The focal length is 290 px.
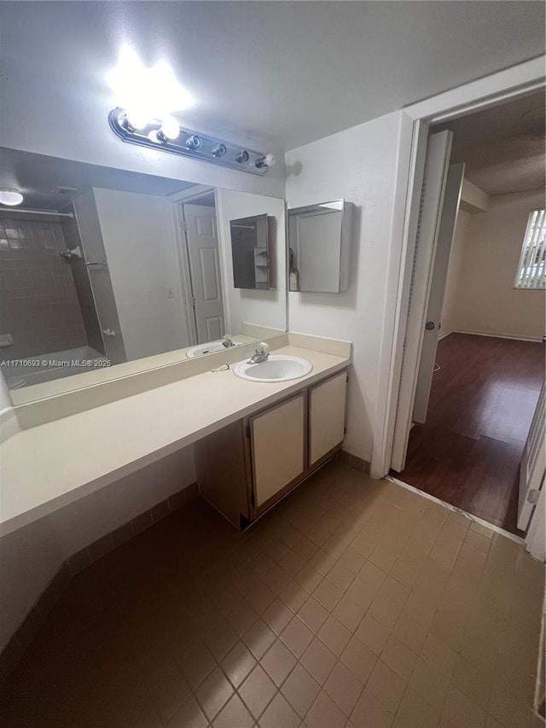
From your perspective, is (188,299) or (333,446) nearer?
(188,299)

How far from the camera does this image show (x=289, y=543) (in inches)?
60.5

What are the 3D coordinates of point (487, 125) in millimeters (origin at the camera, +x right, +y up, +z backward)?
(1322, 1472, -1763)

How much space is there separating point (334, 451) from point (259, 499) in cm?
74

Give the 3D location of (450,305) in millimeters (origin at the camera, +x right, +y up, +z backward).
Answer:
(3363, 1097, -5410)

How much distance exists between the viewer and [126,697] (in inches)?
39.2

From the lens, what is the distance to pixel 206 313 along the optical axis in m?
1.74

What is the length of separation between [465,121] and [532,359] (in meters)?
3.72

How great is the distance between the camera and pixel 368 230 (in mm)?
1609

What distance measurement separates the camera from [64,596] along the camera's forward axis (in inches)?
51.4

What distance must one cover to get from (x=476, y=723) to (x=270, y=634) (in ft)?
2.33

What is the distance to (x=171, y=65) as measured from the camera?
103 centimetres

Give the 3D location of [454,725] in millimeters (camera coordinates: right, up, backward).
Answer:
(579, -1156, -915)

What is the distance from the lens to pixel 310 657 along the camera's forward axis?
3.56 feet

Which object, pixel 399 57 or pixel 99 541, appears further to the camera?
pixel 99 541

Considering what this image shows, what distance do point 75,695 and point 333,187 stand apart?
2531 millimetres

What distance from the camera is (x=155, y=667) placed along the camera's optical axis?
107 cm

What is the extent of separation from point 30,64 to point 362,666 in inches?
95.2

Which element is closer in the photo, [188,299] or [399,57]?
[399,57]

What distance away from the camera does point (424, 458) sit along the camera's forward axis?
2160mm

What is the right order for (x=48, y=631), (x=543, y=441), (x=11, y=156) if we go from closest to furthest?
(x=11, y=156) → (x=48, y=631) → (x=543, y=441)

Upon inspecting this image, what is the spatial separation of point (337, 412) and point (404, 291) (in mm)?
844

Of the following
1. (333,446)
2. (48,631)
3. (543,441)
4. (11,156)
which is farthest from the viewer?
(333,446)
